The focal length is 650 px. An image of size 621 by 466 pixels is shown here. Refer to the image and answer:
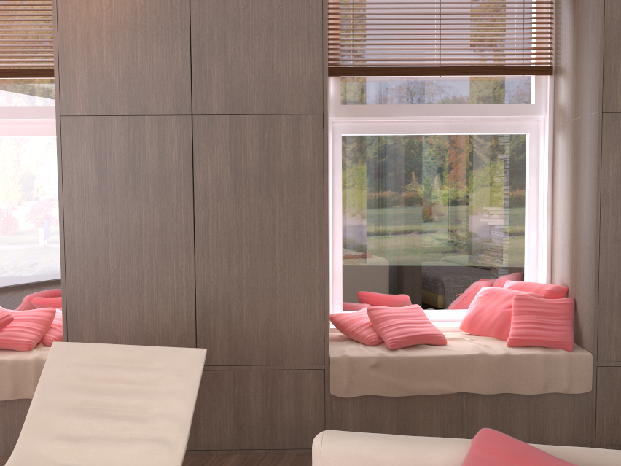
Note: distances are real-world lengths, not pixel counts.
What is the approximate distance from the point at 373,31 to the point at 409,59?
290 millimetres

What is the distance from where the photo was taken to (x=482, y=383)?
342 centimetres

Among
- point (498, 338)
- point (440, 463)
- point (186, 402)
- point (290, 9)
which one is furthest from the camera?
point (498, 338)

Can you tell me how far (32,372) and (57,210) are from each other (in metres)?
1.13

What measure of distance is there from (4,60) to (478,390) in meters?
3.34

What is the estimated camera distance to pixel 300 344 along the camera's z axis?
135 inches

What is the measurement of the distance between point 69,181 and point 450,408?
2.34m

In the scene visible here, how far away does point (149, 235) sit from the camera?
338cm

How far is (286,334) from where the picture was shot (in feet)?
11.2

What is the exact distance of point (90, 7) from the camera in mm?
3326

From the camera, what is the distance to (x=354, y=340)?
3.72m

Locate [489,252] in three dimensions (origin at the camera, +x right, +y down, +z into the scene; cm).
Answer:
(114, 13, 413)

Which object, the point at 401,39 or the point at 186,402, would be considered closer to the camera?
the point at 186,402

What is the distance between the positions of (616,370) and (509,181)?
4.29 ft

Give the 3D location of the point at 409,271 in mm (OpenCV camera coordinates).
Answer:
(632, 248, 4133)

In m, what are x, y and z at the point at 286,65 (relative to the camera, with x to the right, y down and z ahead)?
(-0.12, -0.86, 3.35)

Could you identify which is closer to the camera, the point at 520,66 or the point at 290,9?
the point at 290,9

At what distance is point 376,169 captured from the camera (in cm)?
410

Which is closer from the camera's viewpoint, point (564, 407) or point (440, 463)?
point (440, 463)

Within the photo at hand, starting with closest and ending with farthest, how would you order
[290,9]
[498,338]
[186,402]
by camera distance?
[186,402], [290,9], [498,338]

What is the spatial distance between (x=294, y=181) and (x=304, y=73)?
1.83ft

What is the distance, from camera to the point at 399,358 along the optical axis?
341 centimetres

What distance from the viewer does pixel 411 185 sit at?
4.11 meters
